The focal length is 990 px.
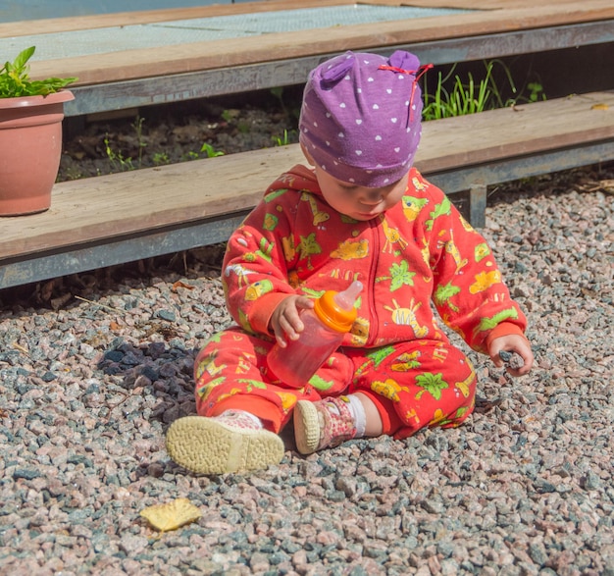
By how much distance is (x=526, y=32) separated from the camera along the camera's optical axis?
4.50m

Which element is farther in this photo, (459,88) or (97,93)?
(459,88)

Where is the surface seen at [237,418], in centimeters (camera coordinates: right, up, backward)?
(-15, -29, -221)

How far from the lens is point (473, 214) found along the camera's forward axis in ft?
13.3

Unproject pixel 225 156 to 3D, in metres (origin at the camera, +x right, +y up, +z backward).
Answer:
(-0.33, 0.53, -4.02)

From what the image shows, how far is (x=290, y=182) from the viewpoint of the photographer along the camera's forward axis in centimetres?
248

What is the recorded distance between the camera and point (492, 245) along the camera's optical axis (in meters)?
3.99

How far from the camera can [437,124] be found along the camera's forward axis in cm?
448

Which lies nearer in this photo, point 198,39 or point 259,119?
point 198,39

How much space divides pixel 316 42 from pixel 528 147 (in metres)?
0.97

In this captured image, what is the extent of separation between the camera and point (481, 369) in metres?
2.87

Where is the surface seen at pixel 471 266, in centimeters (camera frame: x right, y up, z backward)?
(42, 6, -254)

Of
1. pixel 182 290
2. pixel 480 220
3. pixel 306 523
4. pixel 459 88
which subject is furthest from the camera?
pixel 459 88

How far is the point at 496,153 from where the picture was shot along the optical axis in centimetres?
397

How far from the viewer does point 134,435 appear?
2447mm

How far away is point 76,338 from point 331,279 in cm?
100

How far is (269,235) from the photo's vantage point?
2449mm

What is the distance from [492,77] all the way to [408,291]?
3.33m

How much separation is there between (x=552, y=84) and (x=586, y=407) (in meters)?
3.28

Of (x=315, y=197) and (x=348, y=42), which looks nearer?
(x=315, y=197)

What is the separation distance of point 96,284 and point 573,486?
1.90m

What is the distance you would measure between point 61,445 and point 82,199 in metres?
1.26

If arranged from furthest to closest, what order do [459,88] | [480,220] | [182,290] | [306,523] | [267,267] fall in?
[459,88] → [480,220] → [182,290] → [267,267] → [306,523]
